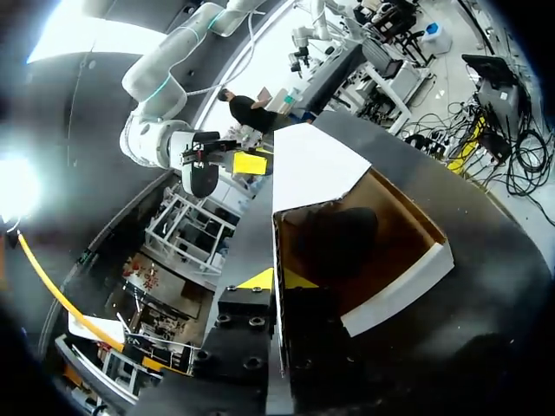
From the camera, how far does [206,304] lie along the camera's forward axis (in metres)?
3.47

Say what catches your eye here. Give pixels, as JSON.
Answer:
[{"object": "thin lid", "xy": [312, 169]}]

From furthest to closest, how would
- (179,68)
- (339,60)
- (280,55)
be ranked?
(280,55), (179,68), (339,60)

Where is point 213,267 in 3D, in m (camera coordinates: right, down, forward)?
(-1.122, 1.102, 2.883)

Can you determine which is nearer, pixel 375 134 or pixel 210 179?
pixel 375 134

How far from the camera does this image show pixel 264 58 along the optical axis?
141.06 inches

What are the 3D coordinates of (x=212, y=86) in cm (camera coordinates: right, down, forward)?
(-167.6, -293.9, 369.0)

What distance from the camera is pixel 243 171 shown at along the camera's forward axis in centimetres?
21.7

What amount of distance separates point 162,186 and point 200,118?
2144 millimetres

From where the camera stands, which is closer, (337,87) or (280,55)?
(337,87)

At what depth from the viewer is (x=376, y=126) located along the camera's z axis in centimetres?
24.1

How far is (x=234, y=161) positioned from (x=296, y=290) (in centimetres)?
17.0

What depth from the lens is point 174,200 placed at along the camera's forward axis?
341.2cm

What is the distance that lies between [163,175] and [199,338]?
4.37 metres

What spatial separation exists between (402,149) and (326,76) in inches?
53.16

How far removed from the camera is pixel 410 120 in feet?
3.81

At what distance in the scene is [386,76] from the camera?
1155mm

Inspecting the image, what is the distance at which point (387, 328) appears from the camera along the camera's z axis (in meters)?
0.09
